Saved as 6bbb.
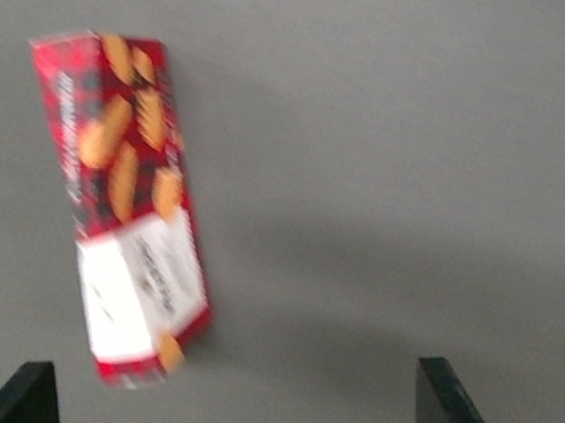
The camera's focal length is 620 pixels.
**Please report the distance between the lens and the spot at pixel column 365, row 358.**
45.8 cm

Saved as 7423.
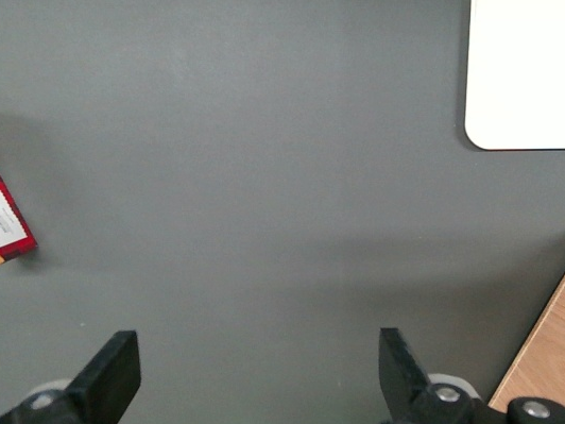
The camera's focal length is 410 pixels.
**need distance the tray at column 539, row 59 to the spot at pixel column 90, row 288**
68.1 cm

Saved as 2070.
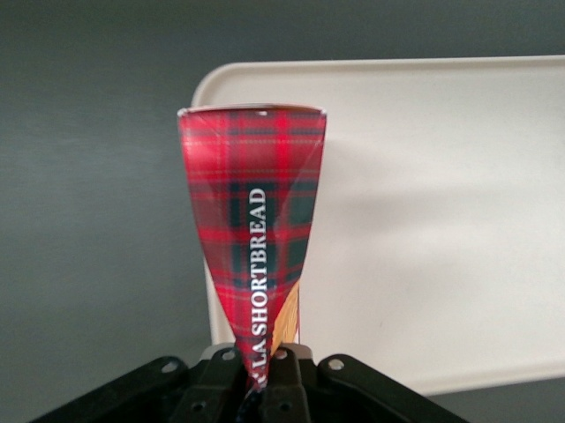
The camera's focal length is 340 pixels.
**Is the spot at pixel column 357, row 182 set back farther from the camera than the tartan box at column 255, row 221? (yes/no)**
yes

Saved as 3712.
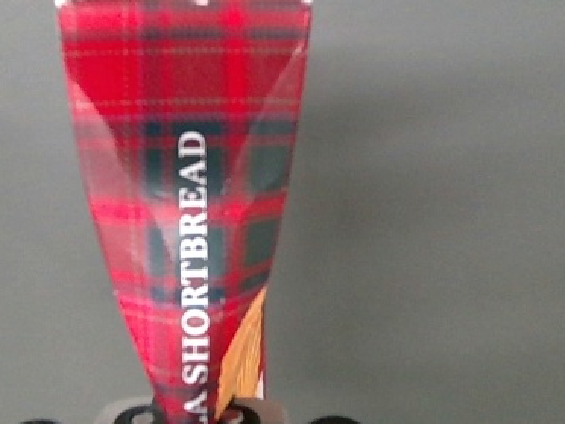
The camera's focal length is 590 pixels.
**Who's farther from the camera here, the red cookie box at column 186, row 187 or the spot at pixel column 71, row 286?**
the spot at pixel column 71, row 286

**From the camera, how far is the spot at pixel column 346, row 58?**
36.3 cm

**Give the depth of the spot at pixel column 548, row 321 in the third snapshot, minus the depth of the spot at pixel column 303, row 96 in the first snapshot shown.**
-13.5 cm

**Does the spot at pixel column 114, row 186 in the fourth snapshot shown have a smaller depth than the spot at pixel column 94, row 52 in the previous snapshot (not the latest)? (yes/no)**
yes

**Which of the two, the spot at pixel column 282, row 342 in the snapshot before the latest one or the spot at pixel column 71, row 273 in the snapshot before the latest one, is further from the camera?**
the spot at pixel column 71, row 273 in the snapshot before the latest one

